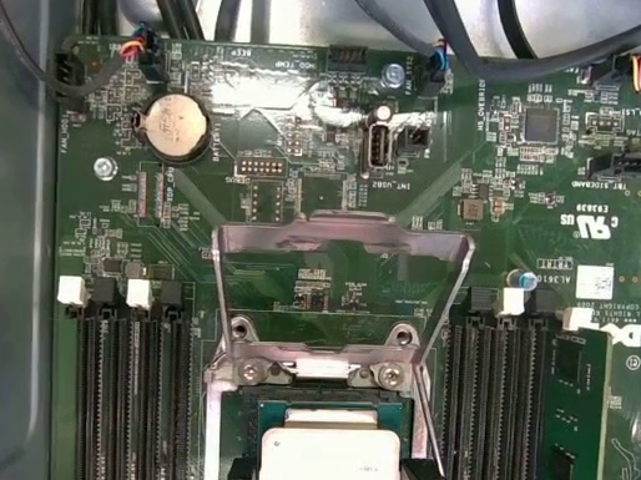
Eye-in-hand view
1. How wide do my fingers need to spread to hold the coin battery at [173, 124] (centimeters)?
Around 2.2 centimeters across.
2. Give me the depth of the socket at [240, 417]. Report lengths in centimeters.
Roughly 16.8 centimeters.
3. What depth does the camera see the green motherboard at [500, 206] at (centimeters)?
Around 16.8 centimeters.
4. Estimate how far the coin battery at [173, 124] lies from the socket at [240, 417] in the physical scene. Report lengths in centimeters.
Somewhere around 9.9 centimeters.
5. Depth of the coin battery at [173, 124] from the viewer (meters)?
Estimated at 0.159 meters.
